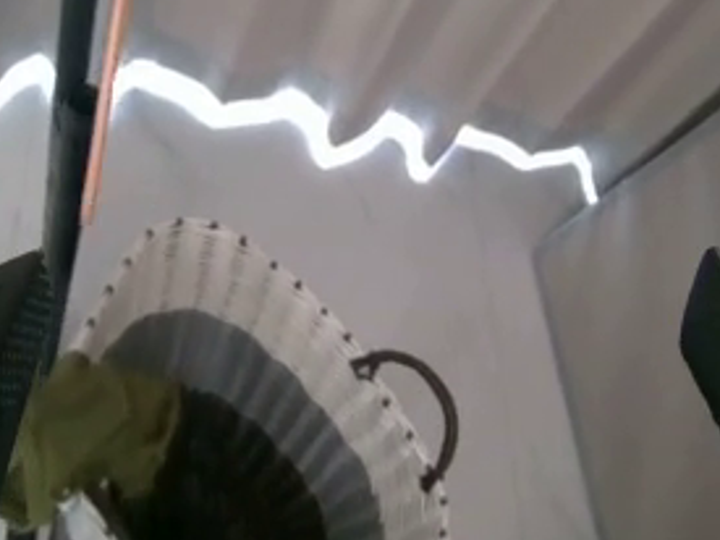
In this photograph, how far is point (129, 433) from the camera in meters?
0.653

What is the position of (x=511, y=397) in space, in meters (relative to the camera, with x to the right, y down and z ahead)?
(0.252, 0.215, 1.432)

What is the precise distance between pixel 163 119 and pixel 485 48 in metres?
0.551

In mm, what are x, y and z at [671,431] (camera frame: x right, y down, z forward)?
(466, 244, 1286)

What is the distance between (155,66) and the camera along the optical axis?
55.94 inches

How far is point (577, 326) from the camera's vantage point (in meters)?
1.491

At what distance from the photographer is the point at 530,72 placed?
1463 mm

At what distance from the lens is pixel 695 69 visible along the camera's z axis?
56.67 inches

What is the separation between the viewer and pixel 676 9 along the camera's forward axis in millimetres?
1329

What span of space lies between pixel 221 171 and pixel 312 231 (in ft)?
0.612

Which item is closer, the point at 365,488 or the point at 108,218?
the point at 365,488

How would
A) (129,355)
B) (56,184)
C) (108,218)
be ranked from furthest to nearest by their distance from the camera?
(108,218) → (129,355) → (56,184)

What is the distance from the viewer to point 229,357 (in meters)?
1.008

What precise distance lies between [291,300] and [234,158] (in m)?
0.639

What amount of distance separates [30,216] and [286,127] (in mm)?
490

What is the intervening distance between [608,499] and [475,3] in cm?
81.1

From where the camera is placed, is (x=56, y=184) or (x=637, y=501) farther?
(x=637, y=501)

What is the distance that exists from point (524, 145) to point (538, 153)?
0.116 ft

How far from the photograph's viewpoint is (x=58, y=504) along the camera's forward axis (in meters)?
0.638

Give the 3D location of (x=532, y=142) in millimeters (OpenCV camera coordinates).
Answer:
(326, -243, 1645)

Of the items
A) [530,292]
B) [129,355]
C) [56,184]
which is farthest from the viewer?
[530,292]

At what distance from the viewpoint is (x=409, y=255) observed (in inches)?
58.75
